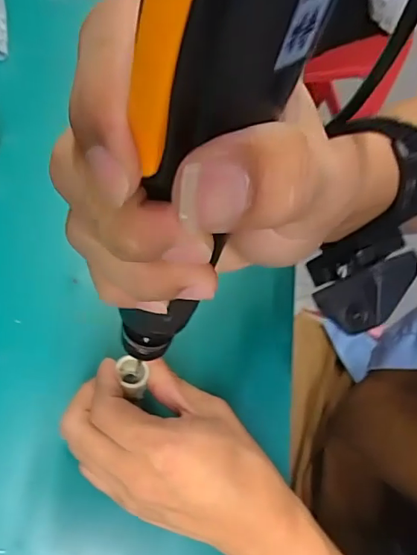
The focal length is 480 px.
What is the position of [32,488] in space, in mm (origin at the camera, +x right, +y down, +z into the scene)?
(-103, 124, 252)

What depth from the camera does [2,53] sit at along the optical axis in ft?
1.287

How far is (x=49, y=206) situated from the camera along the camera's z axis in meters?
0.349

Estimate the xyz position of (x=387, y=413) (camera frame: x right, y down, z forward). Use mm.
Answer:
(126, 102, 368)

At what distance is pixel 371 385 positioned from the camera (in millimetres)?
393

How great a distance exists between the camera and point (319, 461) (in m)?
0.428

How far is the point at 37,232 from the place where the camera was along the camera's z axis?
33.6 cm

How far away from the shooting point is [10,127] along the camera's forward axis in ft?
1.220

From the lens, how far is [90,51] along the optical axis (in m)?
0.120

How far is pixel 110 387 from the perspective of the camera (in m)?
0.237

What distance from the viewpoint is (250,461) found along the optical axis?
23.2cm
